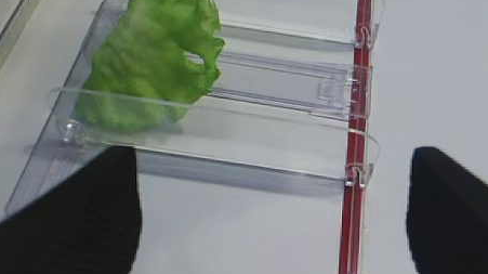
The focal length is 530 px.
end effector tip to the red strip distance	185 millimeters
